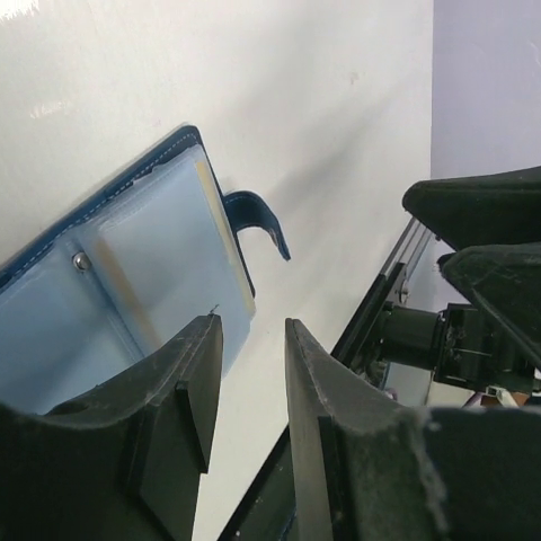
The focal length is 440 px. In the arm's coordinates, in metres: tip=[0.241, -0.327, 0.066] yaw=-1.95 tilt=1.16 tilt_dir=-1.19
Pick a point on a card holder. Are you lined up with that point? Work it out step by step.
Card holder: pixel (145, 258)
Going straight down, the gripper lands at: (159, 304)
Gap right in the image ≈ -0.006 m
Gap up in the image ≈ 0.019 m
Image right, in the arm's axes = (cos(yaw), sin(yaw)) = (cos(-1.95), sin(-1.95)) = (-0.370, -0.929)
Image up, in the arm's axes = (-sin(yaw), cos(yaw)) = (0.929, -0.370)
Move = gap right × image right + gap up × image up = -0.006 × (-0.370, -0.929) + 0.019 × (0.929, -0.370) = (0.020, -0.001) m
New position = tip + move = (0.241, -0.327) + (0.020, -0.001) = (0.261, -0.328) m
Distance to move = √(0.020² + (-0.001)²) = 0.02002 m
Lined up (within 0.02 m)? 0.02002 ≥ 0.02, so no
